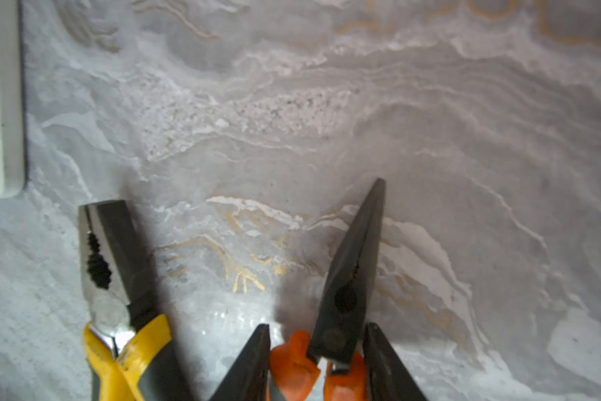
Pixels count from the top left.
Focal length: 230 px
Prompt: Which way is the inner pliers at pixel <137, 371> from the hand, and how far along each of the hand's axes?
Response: left by 3.1 inches, down by 0.6 inches, back by 0.2 inches

